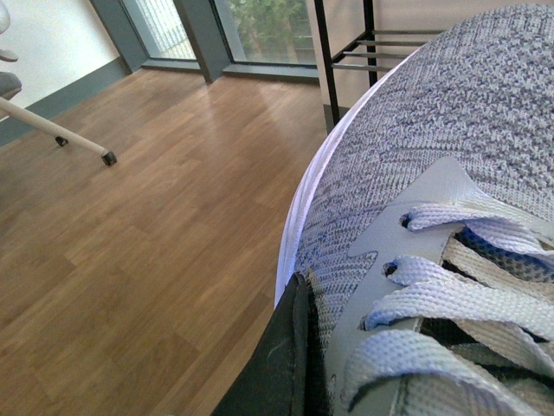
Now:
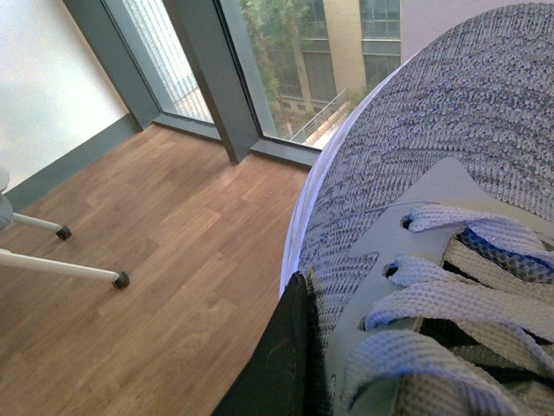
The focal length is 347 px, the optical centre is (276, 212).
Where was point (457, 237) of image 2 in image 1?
on the gripper
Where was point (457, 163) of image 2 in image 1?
moved
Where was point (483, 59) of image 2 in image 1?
moved
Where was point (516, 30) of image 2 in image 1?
moved
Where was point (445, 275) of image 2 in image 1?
on the gripper
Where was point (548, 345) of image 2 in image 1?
on the gripper
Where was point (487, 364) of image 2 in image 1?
on the gripper
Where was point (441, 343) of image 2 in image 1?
on the gripper
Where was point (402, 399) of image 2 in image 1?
on the gripper
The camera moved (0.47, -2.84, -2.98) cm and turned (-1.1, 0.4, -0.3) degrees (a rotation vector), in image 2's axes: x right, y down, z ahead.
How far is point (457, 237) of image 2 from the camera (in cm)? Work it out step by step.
Same point in image 1: it moves with the camera, so can't triangulate
Depth ≈ 7.7 cm
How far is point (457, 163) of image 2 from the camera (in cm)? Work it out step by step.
Same point in image 1: it moved, so can't triangulate
Depth ≈ 9.4 cm
